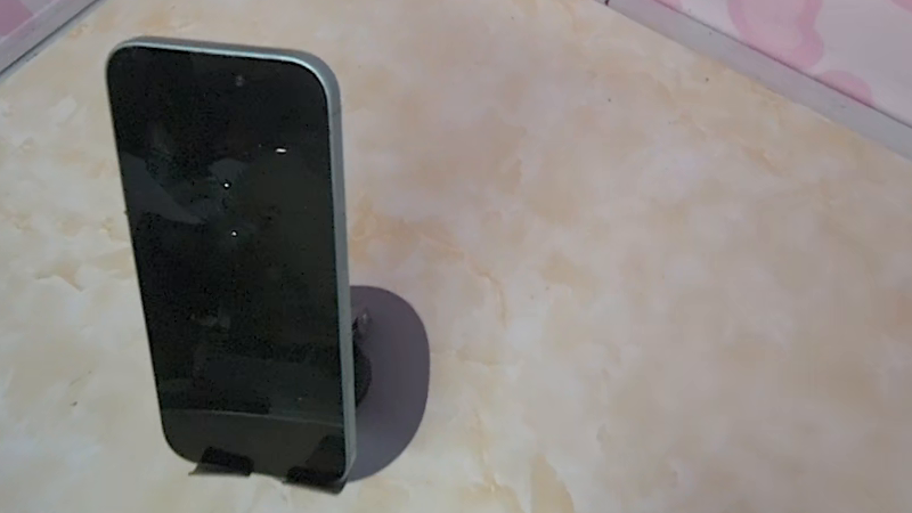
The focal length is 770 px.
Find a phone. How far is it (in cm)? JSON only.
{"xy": [221, 115], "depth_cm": 22.7}
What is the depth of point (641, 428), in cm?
31.9
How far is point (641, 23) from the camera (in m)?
0.43
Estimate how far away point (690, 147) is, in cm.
39.0
